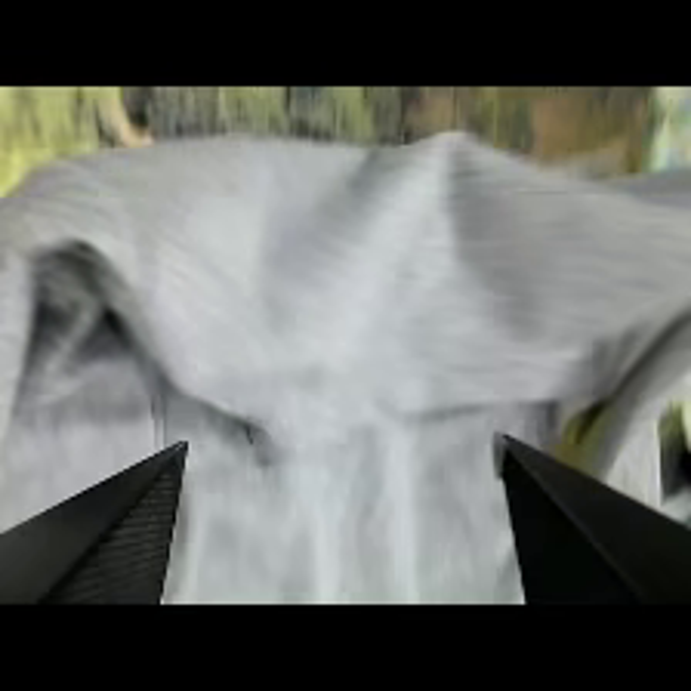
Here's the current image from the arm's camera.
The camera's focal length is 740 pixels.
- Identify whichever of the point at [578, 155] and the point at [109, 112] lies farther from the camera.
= point at [578, 155]
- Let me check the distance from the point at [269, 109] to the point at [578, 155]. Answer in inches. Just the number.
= 10.0
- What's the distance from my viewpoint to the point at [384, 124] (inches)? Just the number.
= 15.5
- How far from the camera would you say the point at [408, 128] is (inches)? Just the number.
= 16.0
